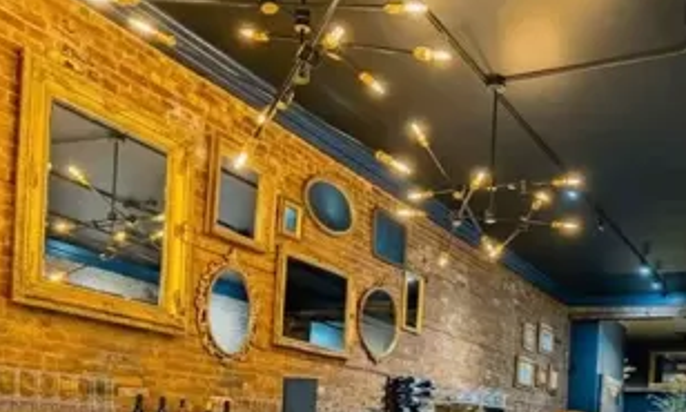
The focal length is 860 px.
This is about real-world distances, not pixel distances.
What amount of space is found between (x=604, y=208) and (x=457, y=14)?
4.34 meters

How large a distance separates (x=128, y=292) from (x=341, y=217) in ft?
8.26

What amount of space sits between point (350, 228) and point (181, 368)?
2389 millimetres

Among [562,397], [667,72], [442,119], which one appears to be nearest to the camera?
[667,72]

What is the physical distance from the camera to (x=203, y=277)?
5.42 metres

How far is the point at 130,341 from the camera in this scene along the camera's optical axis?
190 inches

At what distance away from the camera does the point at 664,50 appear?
5242 mm

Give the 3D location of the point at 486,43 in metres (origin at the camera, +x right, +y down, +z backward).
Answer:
(0.91, -0.99, -5.41)

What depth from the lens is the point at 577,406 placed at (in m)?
13.1

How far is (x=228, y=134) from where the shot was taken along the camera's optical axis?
5.82 m

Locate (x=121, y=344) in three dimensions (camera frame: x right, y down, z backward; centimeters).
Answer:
(-119, 77, -477)

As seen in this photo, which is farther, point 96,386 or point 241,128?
point 241,128

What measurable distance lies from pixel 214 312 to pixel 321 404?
151 cm

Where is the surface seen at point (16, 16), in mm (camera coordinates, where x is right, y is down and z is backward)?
(-1514, -867, -4409)

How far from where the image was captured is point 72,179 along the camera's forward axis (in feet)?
15.1

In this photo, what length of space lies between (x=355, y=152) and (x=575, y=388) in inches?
301

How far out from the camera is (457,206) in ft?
29.3

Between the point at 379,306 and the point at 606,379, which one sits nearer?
the point at 379,306

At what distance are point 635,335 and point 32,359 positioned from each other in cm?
1500

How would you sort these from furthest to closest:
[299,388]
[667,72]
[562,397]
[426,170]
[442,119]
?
1. [562,397]
2. [426,170]
3. [442,119]
4. [667,72]
5. [299,388]

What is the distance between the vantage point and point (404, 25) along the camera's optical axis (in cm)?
525

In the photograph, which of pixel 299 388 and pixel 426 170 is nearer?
pixel 299 388

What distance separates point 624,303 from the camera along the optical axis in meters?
12.9
